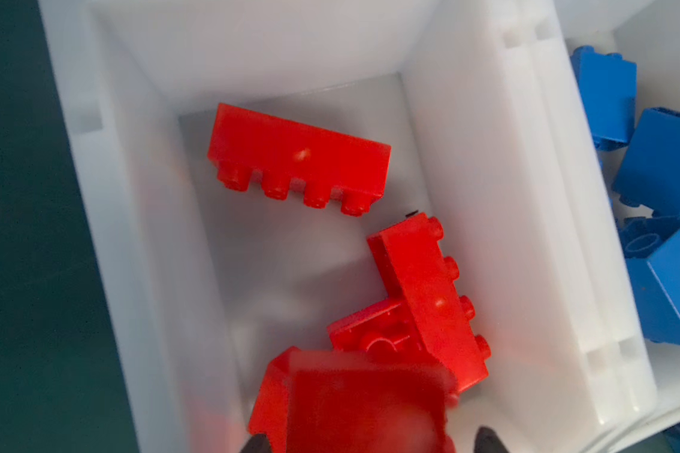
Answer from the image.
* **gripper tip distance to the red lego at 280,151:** 4 inches
